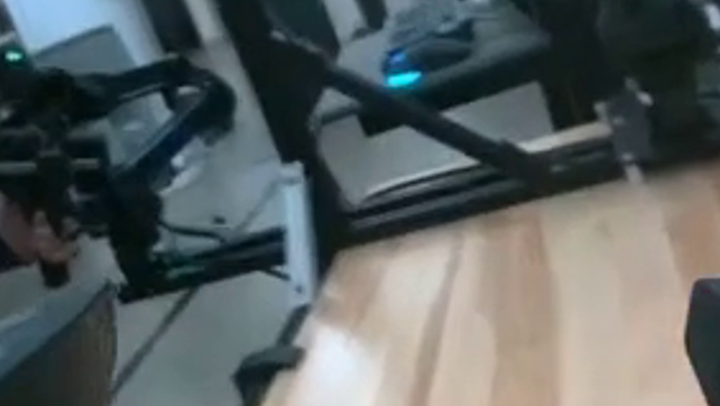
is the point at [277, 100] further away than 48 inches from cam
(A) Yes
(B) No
B
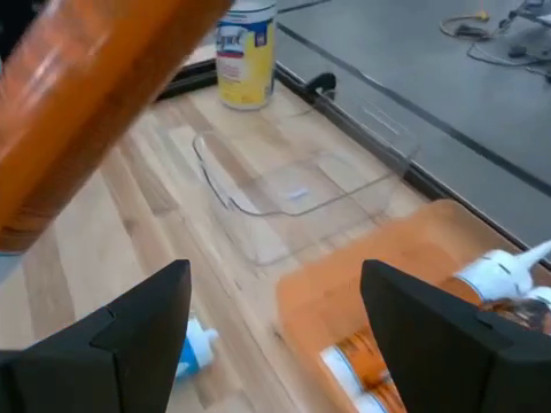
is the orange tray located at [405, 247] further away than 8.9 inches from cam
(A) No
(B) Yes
B
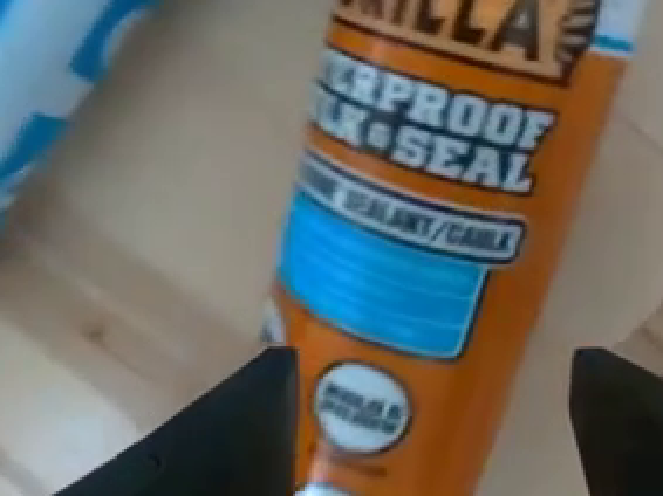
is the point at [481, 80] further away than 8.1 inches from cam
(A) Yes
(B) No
B
